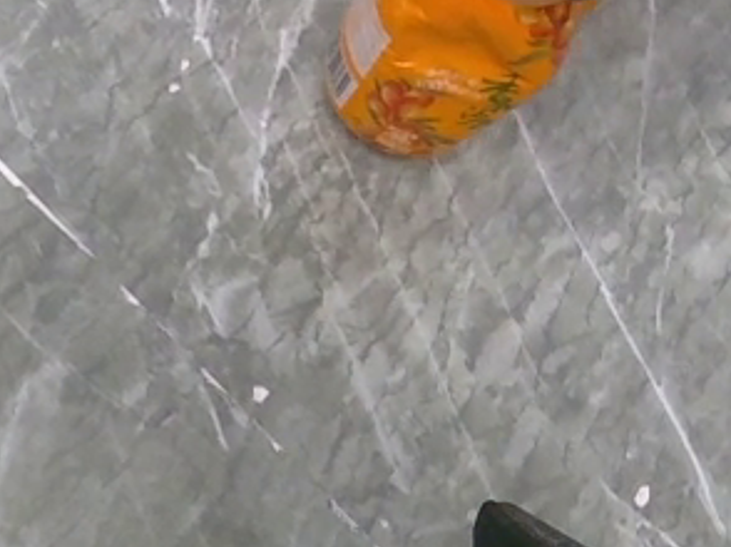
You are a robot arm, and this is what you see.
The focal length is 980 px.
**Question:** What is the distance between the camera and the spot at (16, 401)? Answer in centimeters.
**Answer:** 30.9cm

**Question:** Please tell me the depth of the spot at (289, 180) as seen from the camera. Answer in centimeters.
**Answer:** 36.7cm

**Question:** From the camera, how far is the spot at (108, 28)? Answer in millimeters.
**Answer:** 371mm

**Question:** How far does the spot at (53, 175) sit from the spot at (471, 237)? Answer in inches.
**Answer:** 6.1in

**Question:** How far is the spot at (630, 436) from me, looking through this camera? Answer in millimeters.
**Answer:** 364mm

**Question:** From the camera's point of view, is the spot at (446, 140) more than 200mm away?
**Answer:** yes

